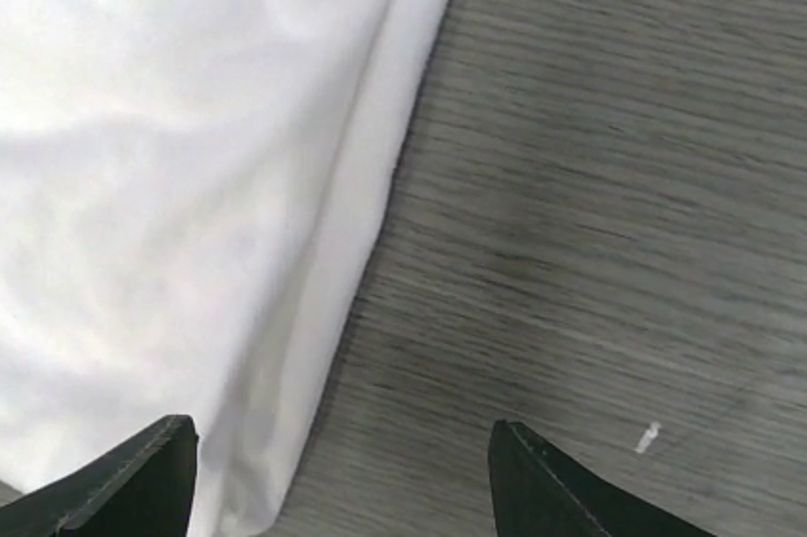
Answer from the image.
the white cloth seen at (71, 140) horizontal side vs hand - left
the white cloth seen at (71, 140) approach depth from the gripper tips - 0.069 metres
